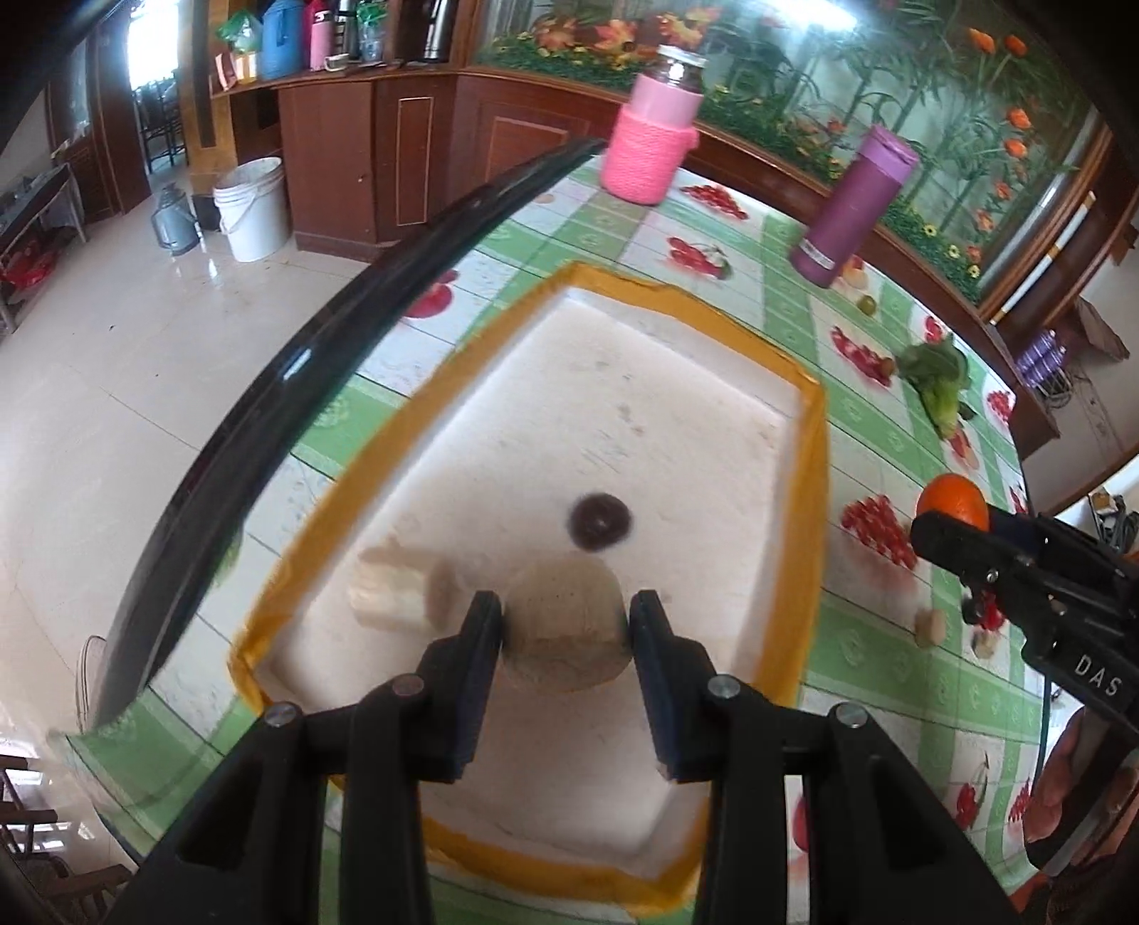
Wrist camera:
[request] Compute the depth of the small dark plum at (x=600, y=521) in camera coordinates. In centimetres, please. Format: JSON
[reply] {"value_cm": 18.9}
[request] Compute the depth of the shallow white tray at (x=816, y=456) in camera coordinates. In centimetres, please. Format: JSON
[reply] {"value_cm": 21.5}
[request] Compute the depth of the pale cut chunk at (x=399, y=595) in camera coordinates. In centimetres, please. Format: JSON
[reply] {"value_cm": 14.4}
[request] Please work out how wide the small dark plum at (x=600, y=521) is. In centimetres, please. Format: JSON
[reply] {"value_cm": 2.9}
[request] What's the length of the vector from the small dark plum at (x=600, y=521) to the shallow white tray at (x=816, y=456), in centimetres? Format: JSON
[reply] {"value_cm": 13.2}
